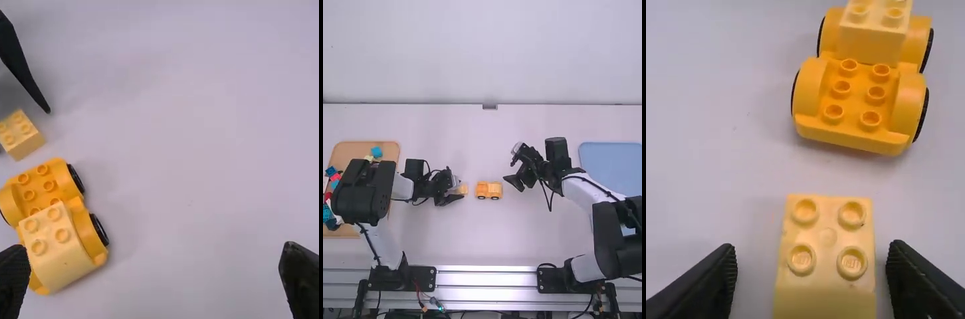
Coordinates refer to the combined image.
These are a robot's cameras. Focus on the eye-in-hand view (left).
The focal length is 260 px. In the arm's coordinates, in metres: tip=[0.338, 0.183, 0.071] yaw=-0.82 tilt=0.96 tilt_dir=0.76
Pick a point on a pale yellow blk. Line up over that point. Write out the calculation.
Pale yellow blk: at (56, 246)
Going straight down, the gripper lands at: (156, 281)
Gap right in the picture ≈ -0.064 m
Gap up in the picture ≈ 0.018 m
Picture right, in the arm's axes = (cos(yaw), sin(yaw)) = (cos(-0.82), sin(-0.82)) = (0.682, -0.731)
Picture up, in the arm's axes = (-sin(yaw), cos(yaw)) = (0.731, 0.682)
Move = gap right × picture right + gap up × picture up = -0.064 × (0.682, -0.731) + 0.018 × (0.731, 0.682) = (-0.030, 0.059) m
Target = tip + move = (0.338, 0.183) + (-0.030, 0.059) = (0.308, 0.242) m
Distance to move = √((-0.030)² + 0.059²) = 0.066 m
Lined up before the move (within 0.02 m)? 0.066 ≥ 0.02, so no
